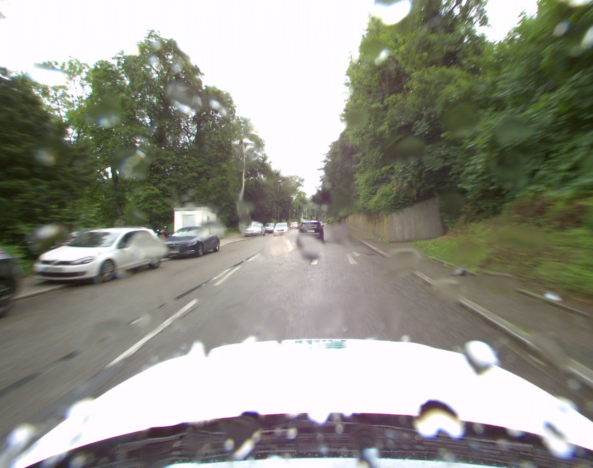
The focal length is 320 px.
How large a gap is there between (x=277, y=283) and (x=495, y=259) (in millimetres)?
5475

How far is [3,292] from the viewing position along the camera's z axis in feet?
20.1

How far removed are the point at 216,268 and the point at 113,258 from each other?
3.03 m

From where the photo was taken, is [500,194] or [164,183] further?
[164,183]

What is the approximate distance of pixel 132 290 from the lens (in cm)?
785

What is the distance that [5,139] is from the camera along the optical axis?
10.4 m

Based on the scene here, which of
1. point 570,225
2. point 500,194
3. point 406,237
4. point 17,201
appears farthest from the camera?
point 406,237

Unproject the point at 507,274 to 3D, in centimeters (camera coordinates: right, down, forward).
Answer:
(463, 87, 680)

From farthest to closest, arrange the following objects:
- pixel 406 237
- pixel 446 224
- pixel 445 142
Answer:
pixel 406 237 → pixel 446 224 → pixel 445 142

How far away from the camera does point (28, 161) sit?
10544 millimetres

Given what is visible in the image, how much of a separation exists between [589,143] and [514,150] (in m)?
2.49

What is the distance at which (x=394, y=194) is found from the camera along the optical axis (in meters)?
19.1

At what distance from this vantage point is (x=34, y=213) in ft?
35.1

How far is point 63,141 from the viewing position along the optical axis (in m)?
13.0

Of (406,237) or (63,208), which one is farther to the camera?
(406,237)

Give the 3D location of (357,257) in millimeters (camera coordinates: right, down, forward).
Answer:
(2524, 942, 13036)

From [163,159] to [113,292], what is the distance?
29.3 m

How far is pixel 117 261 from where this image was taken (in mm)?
10089

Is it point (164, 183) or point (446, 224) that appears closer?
point (446, 224)

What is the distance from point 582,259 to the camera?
573 centimetres

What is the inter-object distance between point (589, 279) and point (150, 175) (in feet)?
125

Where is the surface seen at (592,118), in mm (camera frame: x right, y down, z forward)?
(8352, -3201, 8361)

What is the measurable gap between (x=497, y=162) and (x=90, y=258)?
1261 cm
